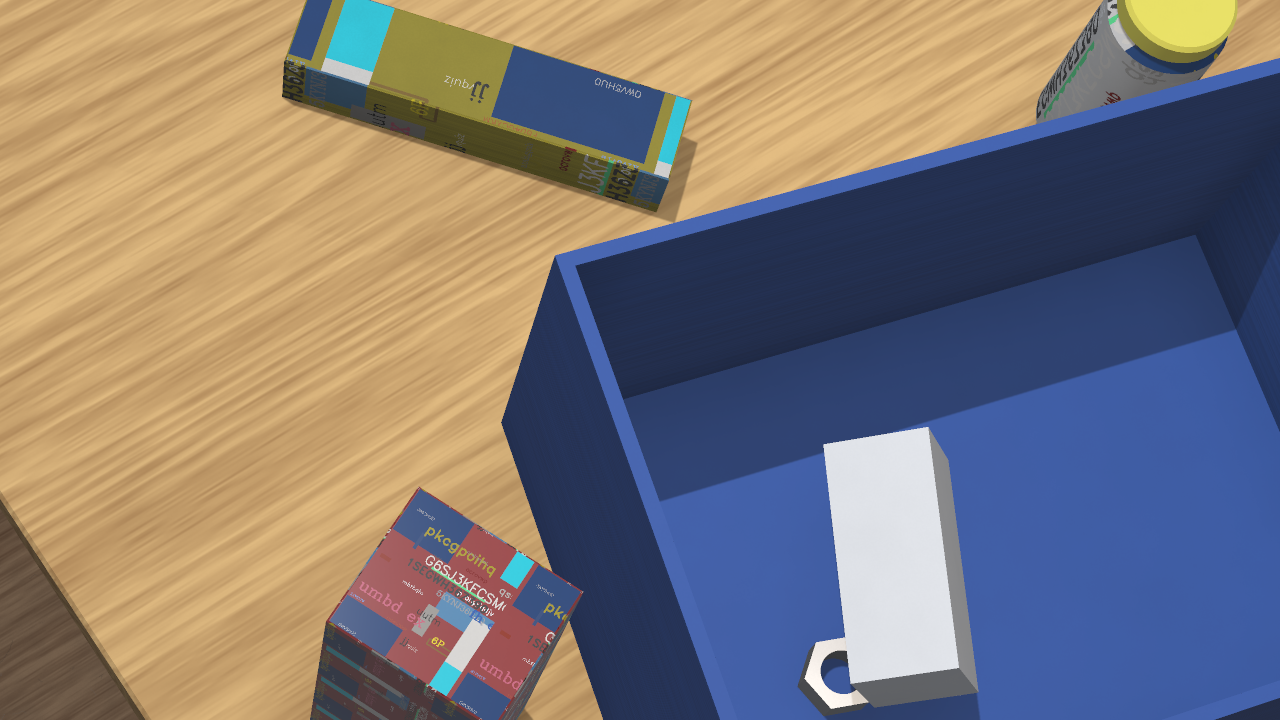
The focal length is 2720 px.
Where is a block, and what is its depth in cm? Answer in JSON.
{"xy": [900, 568], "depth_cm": 123.1}
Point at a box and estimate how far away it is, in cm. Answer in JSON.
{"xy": [486, 98], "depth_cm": 131.8}
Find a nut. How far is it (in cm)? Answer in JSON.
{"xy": [817, 686], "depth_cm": 126.8}
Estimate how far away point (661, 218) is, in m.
1.36
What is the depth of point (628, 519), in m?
1.11
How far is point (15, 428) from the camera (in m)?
1.27
